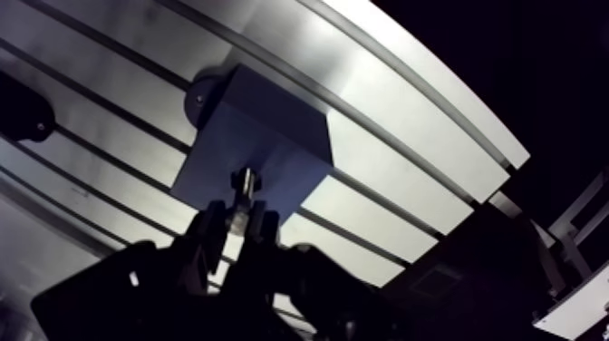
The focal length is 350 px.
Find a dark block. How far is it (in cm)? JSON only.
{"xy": [263, 132], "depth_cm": 18.6}
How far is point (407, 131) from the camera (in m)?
0.262
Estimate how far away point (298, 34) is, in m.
0.219
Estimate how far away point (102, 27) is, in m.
0.209
